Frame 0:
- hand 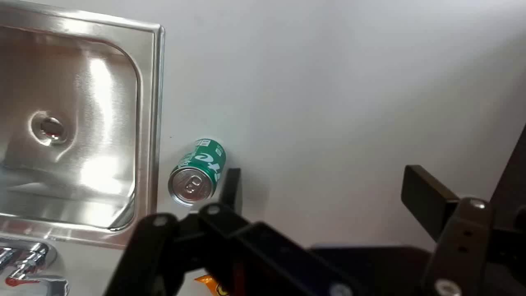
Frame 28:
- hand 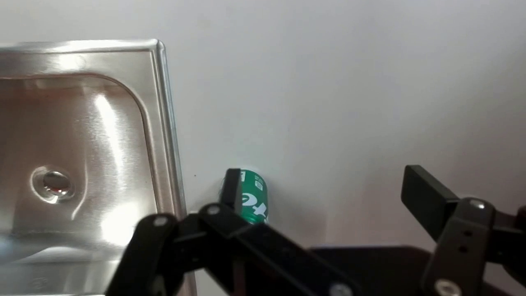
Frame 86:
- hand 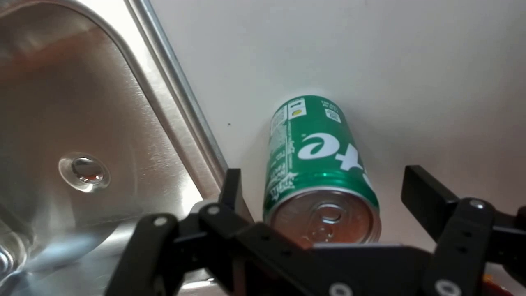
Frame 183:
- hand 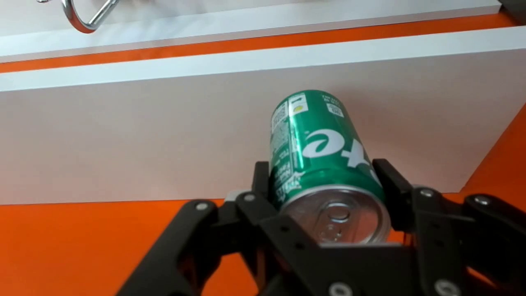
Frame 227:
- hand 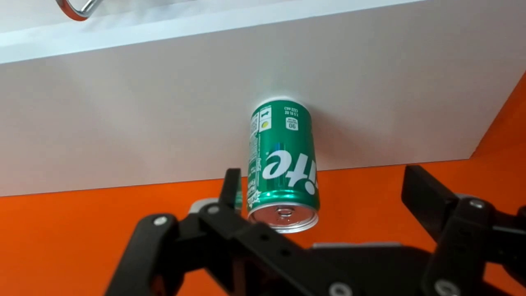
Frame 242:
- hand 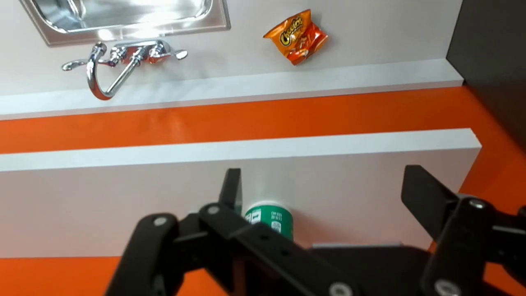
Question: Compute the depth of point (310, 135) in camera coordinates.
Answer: About 62.8 centimeters.

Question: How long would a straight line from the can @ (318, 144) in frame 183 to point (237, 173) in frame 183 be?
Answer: It comes to 19.5 centimeters.

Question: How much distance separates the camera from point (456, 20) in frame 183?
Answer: The camera is 59.9 centimeters from point (456, 20) in frame 183.

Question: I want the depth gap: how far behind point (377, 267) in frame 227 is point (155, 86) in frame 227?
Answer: 16.6 centimeters more distance.

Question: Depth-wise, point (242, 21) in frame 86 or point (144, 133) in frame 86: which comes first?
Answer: That would be point (242, 21) in frame 86.

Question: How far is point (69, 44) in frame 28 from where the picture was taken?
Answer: 30.6 centimeters from the camera.

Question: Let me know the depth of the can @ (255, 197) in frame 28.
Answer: It's roughly 29.8 centimeters from the lens.

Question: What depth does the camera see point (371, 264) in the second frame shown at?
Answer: Looks like 8.9 centimeters.

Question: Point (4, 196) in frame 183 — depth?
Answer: Roughly 40.1 centimeters.

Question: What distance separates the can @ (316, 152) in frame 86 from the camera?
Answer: I'd say 15.1 centimeters.

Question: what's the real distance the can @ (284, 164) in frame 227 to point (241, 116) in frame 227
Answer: I'd say 8.4 centimeters.

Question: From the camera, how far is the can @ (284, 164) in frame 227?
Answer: Looks like 21.9 centimeters.

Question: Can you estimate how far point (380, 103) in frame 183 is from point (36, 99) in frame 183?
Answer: Estimated: 28.7 centimeters.

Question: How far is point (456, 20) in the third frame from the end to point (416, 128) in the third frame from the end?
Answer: Best guess: 47.8 centimeters.

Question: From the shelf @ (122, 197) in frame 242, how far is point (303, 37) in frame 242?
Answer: ~52.4 centimeters

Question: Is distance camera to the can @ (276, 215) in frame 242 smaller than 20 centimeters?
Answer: No.

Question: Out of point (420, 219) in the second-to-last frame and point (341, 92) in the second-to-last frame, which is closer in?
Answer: Point (420, 219) in the second-to-last frame sits closer.

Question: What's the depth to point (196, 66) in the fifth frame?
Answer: About 23.8 centimeters from the camera.

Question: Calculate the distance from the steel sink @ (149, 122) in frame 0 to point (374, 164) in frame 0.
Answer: Estimated: 33.5 centimeters.

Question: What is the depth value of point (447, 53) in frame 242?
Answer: 72.9 centimeters.

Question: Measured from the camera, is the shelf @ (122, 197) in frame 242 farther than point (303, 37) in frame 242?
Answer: No.

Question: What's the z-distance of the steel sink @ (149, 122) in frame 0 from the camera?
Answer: The camera is 43.5 centimeters from the steel sink @ (149, 122) in frame 0.

